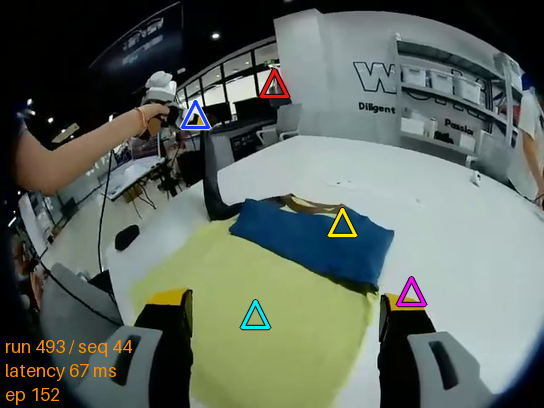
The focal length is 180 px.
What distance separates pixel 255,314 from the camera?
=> 20.8 cm
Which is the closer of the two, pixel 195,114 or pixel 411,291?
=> pixel 411,291
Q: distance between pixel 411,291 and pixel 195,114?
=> 53.2 cm
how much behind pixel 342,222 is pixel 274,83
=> 178.9 cm
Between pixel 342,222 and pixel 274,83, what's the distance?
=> 262.7 cm
